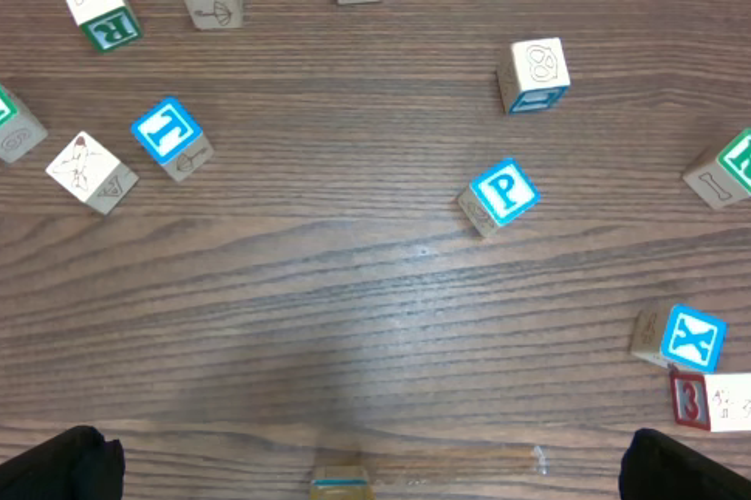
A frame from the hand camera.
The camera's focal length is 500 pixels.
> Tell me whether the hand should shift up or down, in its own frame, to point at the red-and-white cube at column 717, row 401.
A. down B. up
A.
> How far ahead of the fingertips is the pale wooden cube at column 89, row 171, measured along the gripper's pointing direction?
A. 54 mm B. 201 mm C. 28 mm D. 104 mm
B.
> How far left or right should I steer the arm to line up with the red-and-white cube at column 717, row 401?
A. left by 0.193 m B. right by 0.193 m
B.
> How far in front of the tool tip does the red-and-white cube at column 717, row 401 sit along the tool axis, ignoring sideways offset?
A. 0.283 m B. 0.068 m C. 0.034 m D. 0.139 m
D.
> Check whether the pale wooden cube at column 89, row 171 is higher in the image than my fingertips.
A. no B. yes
B.
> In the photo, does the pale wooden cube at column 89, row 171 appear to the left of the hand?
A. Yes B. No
A.
